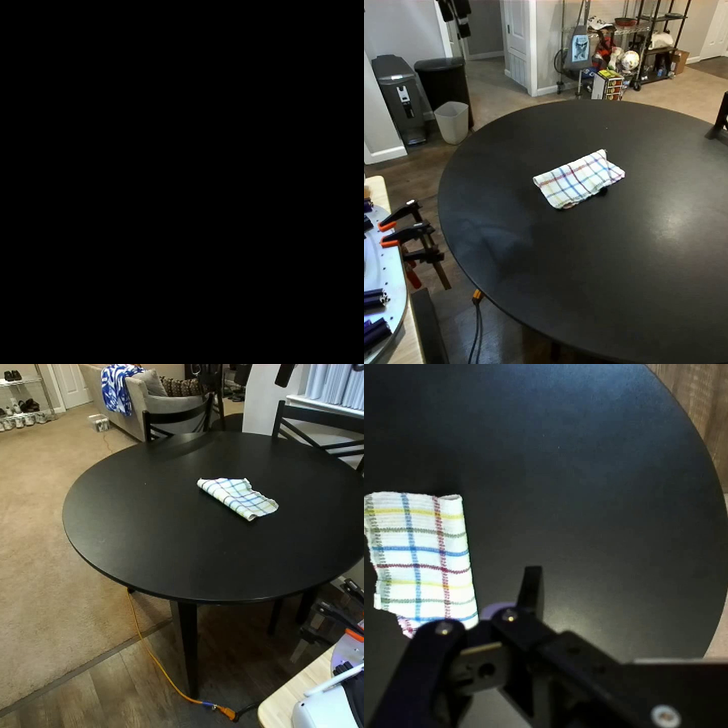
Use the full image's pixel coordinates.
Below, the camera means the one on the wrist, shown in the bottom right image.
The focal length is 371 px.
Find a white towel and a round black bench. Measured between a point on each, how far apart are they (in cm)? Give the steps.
White towel: pixel (420, 559), depth: about 53.0 cm
Round black bench: pixel (605, 515), depth: about 56.5 cm
Offset in the image plane: about 27.3 cm
Depth offset = 56.5 - 53.0 = 3.5 cm
Straight-line distance = sqrt(offset in the image plane^2 + depth offset^2) = sqrt(27.3^2 + 3.5^2) = 27.5 cm
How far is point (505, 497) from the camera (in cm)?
52.4
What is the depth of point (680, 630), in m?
0.706
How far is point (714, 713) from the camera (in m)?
0.080
